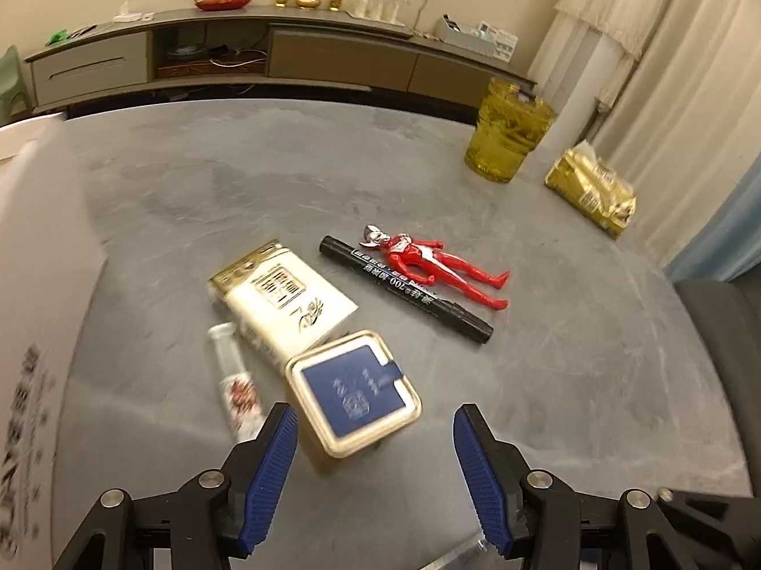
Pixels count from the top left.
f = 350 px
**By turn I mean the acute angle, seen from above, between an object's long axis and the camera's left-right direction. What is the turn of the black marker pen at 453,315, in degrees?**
27

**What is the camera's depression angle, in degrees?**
48

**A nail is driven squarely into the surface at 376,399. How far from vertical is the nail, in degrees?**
2

